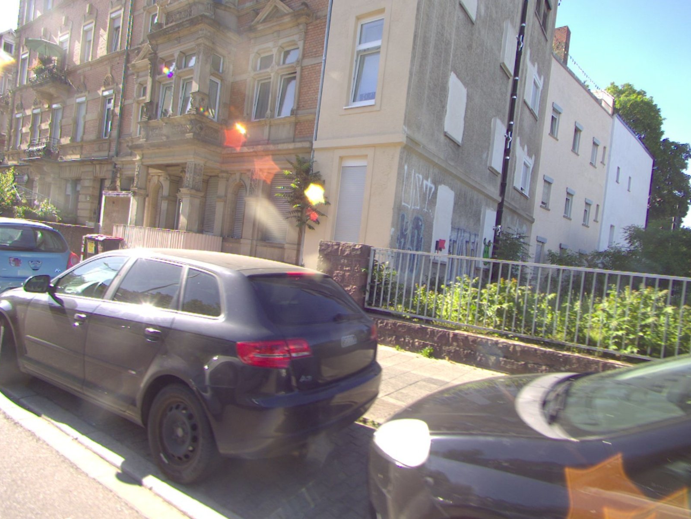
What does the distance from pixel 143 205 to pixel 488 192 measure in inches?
497

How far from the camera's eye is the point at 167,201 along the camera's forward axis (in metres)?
16.8

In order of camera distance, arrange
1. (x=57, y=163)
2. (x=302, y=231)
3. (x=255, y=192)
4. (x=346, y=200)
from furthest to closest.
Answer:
(x=57, y=163), (x=255, y=192), (x=302, y=231), (x=346, y=200)

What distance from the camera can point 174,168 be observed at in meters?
16.3

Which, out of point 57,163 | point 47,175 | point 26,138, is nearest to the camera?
point 57,163

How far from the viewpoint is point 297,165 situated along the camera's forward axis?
41.0 ft

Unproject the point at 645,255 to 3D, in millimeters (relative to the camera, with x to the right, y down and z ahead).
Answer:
(15448, -210, 21270)

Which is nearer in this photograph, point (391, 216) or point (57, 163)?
point (391, 216)

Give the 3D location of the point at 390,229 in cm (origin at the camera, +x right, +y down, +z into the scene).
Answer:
(111, -70, 1051)

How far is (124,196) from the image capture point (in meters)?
17.8

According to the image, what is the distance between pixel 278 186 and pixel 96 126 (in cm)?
1229

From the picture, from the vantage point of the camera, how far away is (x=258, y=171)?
44.9 ft

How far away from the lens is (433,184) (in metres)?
12.1

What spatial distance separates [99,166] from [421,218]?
16045mm

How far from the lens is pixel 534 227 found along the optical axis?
844 inches

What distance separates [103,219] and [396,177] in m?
14.3

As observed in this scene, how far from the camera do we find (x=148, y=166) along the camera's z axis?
51.3 ft

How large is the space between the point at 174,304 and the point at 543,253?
22727mm

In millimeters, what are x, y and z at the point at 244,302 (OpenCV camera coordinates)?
(-654, 271, 2787)

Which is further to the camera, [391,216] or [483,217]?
[483,217]

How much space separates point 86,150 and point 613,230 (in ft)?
107

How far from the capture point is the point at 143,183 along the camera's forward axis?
623 inches

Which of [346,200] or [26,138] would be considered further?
[26,138]
